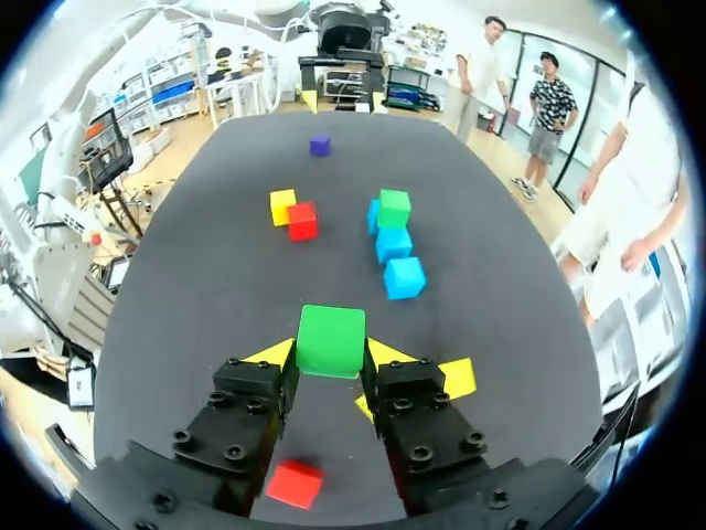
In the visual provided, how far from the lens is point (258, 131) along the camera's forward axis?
18.80 inches

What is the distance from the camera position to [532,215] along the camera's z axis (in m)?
1.571

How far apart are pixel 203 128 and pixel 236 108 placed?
74.1 centimetres

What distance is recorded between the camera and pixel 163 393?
5.69 inches

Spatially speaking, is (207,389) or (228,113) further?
(228,113)

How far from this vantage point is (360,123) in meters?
0.527

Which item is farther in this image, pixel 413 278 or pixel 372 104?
pixel 372 104

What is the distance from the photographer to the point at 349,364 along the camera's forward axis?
0.088 meters

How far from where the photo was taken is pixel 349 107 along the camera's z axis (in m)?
2.612

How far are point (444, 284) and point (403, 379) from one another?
0.636ft

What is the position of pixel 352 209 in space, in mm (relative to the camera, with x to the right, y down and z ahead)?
(19, -65, 308)

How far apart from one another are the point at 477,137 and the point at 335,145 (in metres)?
3.395

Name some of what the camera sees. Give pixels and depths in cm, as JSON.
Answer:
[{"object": "green cube", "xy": [331, 337], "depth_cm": 9.4}]

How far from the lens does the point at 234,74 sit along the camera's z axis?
1386mm

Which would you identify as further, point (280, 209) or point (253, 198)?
point (253, 198)

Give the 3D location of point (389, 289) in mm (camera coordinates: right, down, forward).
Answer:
(50, 31, 222)

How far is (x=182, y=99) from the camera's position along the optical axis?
269.3 cm

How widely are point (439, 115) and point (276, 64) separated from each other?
9.299 feet
